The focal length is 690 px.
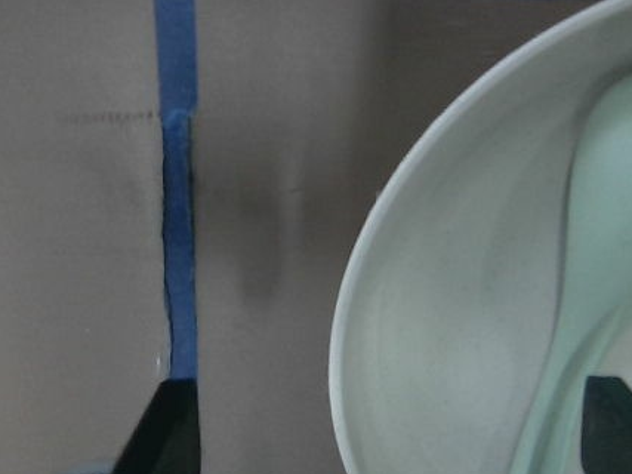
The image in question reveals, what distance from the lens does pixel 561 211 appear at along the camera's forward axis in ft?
0.64

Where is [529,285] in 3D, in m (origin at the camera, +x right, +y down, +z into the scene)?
(0.063, 0.014, 0.201)

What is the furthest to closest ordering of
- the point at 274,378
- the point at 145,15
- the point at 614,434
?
the point at 274,378 → the point at 145,15 → the point at 614,434

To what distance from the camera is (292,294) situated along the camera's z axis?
201 mm

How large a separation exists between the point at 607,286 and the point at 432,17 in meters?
0.09

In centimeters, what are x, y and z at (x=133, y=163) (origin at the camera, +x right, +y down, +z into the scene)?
(-4.9, -2.0, 18.7)

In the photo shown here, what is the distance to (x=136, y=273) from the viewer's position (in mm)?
198

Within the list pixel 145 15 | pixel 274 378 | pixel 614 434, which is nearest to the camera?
pixel 614 434

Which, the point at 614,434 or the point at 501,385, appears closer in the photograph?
the point at 614,434

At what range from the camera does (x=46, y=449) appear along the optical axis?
0.717 feet

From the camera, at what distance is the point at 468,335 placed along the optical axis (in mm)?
207

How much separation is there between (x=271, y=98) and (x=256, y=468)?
118 millimetres

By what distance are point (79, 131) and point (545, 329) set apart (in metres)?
0.14

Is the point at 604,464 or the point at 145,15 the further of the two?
the point at 145,15

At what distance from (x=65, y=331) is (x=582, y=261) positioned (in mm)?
148

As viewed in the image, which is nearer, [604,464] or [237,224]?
[604,464]

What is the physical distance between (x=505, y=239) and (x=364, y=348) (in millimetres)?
52

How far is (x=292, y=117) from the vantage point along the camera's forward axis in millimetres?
183

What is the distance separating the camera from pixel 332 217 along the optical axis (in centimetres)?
19.2

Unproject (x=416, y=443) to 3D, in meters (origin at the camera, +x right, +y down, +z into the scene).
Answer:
(0.032, 0.066, 0.220)

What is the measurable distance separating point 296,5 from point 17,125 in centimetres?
7.9

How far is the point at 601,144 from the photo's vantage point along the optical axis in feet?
0.58

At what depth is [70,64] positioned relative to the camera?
177 mm
